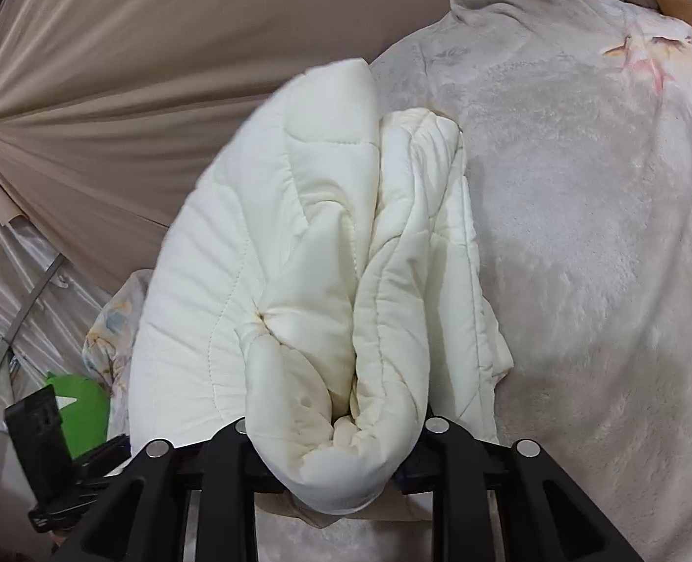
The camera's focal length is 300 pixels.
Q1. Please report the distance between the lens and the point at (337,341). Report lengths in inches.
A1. 3.6 in.

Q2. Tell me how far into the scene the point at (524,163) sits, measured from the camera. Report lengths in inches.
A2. 7.0 in.

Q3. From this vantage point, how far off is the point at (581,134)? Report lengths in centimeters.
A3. 15.3 cm.

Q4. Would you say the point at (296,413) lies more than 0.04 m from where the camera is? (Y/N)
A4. Y.

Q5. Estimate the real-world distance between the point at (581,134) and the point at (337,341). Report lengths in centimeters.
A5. 22.9 cm.

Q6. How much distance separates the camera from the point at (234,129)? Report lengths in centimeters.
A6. 56.9 cm.

